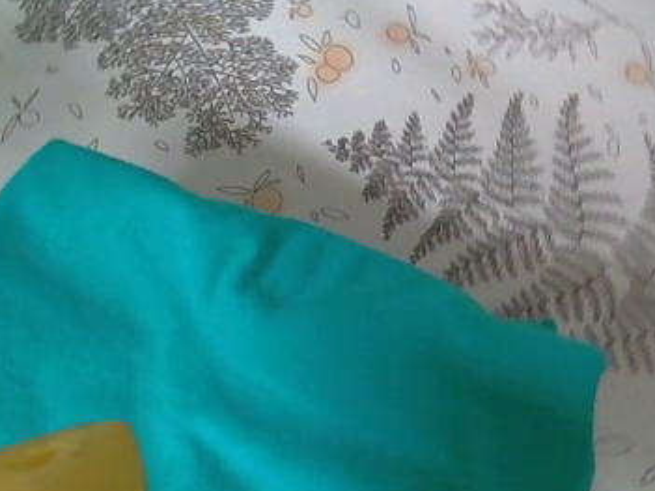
### Is the point at 265,406 further away from the camera than the point at 622,92? True or false?
false

### Estimate the camera's range to the point at 49,66. [cm]
26 cm

### how far away is the point at 245,25 from the camera in this shot
[cm]
27 cm

### How far off is the point at 62,126 from whoever took this picture (cm)?
26 cm

### Guess how far the point at 626,92 is from the lens. [cm]
25 cm

